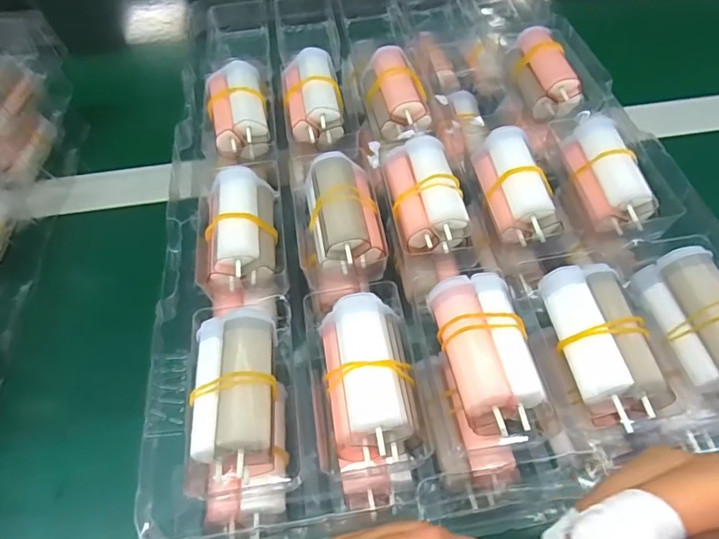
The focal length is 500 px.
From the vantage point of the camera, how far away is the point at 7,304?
0.304 m

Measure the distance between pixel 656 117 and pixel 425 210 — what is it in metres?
1.599

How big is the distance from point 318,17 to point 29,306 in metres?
0.311

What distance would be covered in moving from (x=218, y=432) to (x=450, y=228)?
147 mm

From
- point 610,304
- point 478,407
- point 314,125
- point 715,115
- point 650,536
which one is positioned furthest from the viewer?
point 715,115

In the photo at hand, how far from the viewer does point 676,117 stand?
151.3 centimetres

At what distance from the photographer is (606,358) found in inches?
8.12

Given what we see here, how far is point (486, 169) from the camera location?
28.7 cm

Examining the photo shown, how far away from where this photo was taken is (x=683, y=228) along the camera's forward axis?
26.5 cm

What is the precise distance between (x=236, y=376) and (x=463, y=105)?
0.826ft

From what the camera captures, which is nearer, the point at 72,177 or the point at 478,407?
the point at 478,407

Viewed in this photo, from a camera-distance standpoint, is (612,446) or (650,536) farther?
(612,446)

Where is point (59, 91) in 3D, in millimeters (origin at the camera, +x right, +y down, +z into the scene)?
(-228, -136, 378)

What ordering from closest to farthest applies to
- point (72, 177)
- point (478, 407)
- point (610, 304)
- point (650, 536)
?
point (650, 536)
point (478, 407)
point (610, 304)
point (72, 177)

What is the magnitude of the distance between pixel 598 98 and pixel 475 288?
0.582 ft

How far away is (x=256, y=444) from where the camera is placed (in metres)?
0.195

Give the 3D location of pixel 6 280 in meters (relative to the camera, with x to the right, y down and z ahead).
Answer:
(-0.220, 0.007, 0.309)

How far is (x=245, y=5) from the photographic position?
394mm

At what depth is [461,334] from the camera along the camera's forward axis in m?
0.211

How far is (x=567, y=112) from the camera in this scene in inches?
12.63

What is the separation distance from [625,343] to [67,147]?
411mm

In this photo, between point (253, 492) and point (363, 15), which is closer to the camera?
point (253, 492)

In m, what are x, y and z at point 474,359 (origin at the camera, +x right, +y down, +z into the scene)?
(0.047, 0.037, 0.204)
